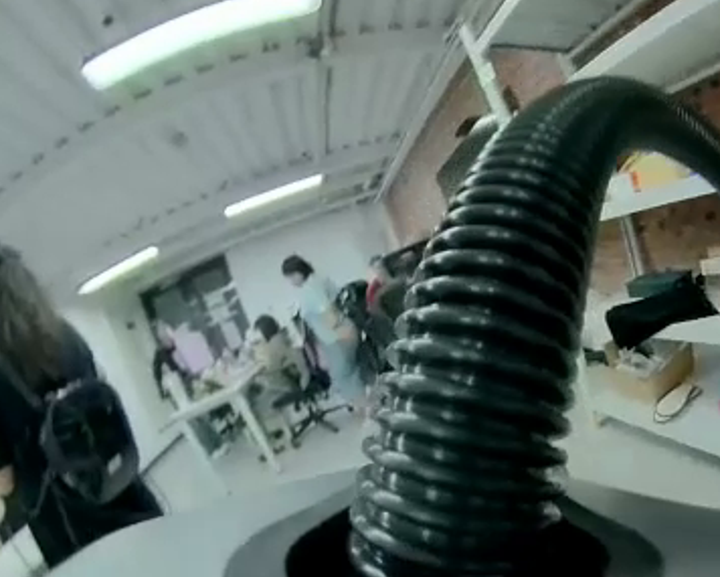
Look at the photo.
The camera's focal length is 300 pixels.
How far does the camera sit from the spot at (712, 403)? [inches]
24.0 in
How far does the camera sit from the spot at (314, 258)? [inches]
223.8 in
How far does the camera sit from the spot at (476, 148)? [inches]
66.5 in
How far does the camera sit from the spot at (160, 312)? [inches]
216.4 in
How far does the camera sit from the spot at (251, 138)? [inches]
123.1 in
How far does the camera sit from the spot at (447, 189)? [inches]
89.7 in
